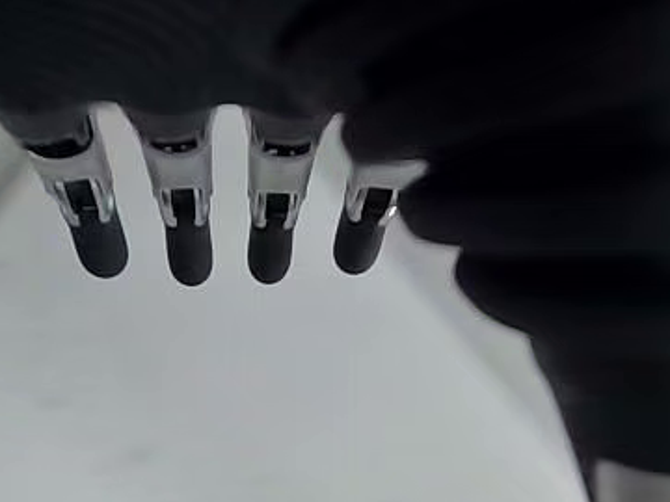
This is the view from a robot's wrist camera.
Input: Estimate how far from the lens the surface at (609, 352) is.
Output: Somewhere near 2.8 inches.
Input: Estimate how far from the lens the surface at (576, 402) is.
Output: Somewhere near 3.1 inches.
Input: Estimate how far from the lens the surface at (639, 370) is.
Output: Somewhere near 2.8 inches.
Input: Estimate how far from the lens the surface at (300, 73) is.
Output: Somewhere near 2.7 inches.
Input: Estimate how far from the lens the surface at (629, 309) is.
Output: Somewhere near 2.6 inches.
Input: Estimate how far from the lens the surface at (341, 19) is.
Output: Somewhere near 2.4 inches.
